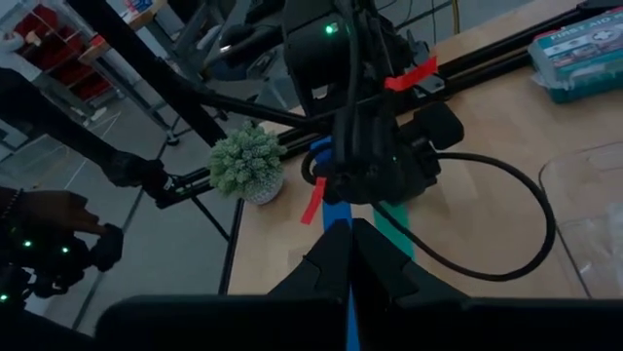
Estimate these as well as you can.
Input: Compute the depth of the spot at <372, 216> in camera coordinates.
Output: 49.3 cm
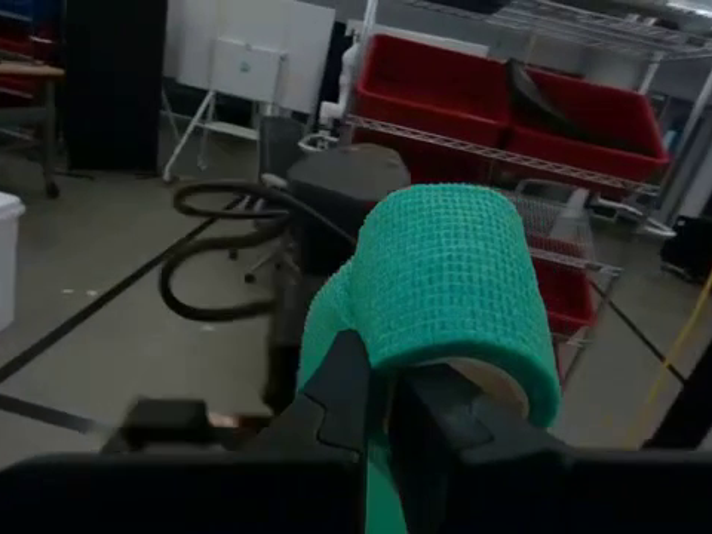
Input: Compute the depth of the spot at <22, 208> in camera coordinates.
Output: 202.3 cm
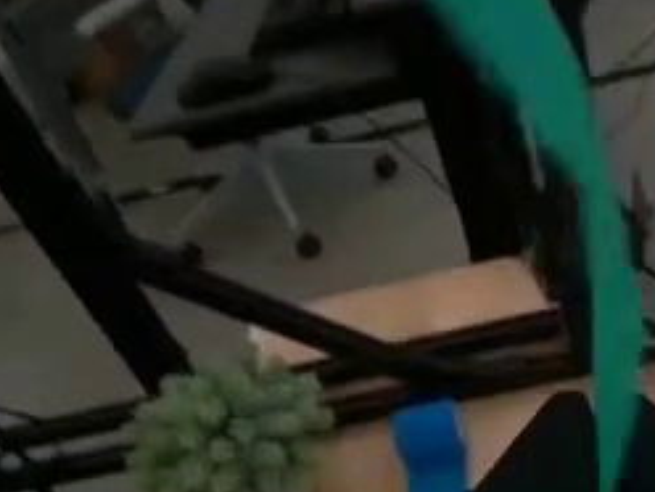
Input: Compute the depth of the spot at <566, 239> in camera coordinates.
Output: 60.8 cm
